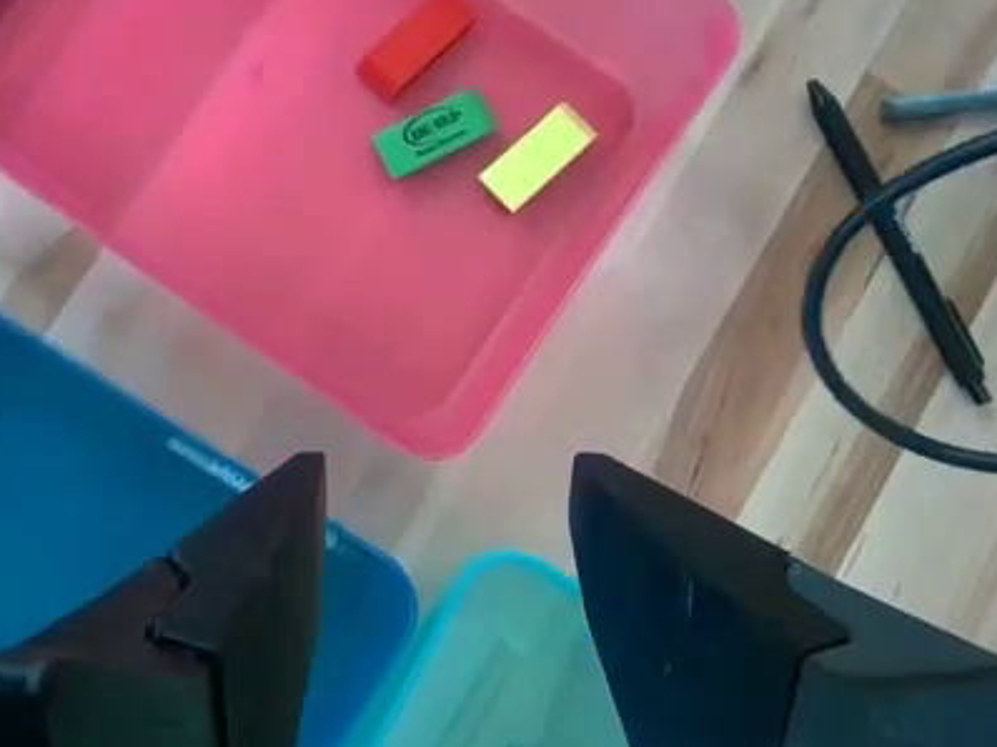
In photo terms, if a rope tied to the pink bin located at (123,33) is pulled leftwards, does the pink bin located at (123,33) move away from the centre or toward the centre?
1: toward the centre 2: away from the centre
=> 2
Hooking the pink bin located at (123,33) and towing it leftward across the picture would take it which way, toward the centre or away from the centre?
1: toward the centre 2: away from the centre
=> 2
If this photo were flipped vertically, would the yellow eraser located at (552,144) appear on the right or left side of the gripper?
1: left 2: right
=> 2
